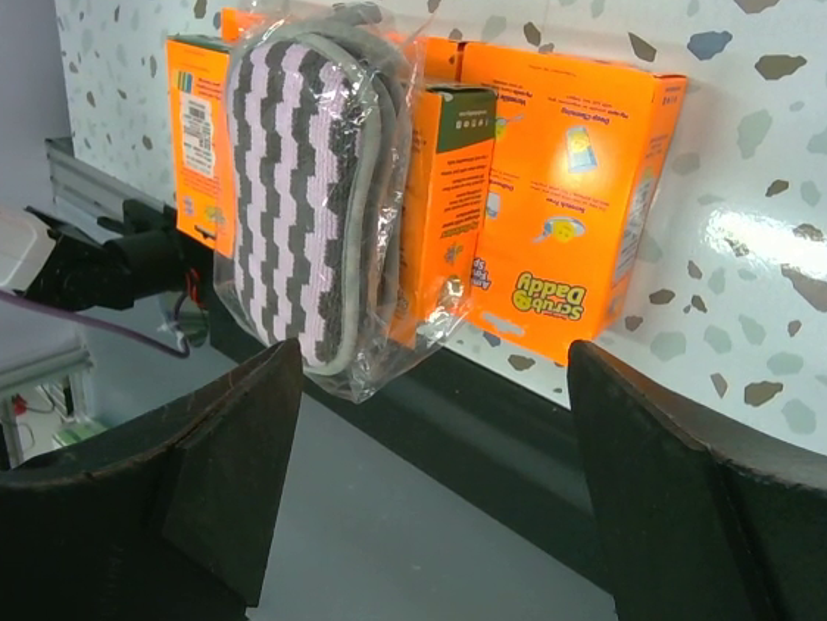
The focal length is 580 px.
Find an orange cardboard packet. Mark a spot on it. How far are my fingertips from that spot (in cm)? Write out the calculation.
Where the fingertips would meet: pixel (433, 351), depth ≈ 14.9 cm
Orange cardboard packet: pixel (584, 128), depth ≈ 26.6 cm
Ahead = object depth − fingertip depth = 26.6 − 14.9 = 11.7 cm
Right of the fingertips ≈ 6.9 cm
Down from the fingertips ≈ -8.8 cm
Total distance = √(ahead² + right² + down²) = √(11.7² + 6.9² + (-8.8)²) = 16.2 cm
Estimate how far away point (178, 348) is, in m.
0.65
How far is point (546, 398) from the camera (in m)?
0.38
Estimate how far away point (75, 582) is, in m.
0.06
